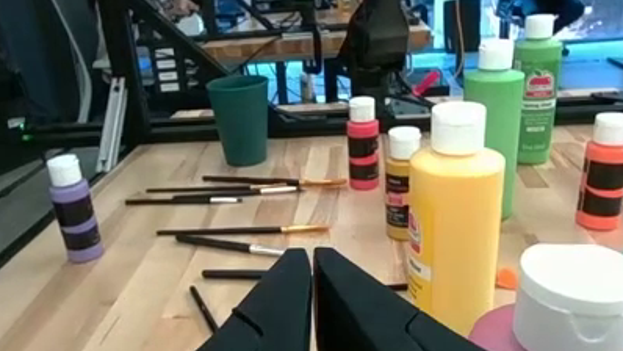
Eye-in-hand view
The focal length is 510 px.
1. How far in front of the end effector tip, along its axis, is the purple bottle seen at (71,188) (mm)? Number only.
332
2. Camera view: the tall yellow bottle seen at (456,168) left or right of the gripper?
right
3. how much to nudge the hand left or right for the purple bottle seen at (71,188)
[mm]
left: 192
